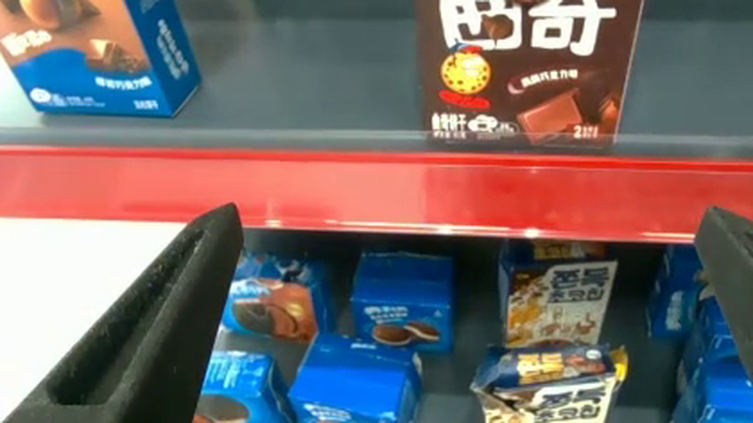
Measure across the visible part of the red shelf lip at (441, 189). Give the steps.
Real span ≈ 4.0 cm
Opposite edges: (440, 232), (443, 154)
Apparent span = √((443 - 440)² + (232 - 154)²) = 78 px
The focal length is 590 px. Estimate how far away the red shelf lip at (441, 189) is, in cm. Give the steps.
Distance = focal length · real span / apparent span = 590 · 4.0 / 78 = 30.3 cm
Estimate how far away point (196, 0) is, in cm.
40.8
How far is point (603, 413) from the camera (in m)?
0.497
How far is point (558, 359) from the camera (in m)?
0.482
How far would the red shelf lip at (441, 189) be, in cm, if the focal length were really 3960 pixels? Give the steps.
Distance = focal length · real span / apparent span = 3960 · 4.0 / 78 = 203.1 cm
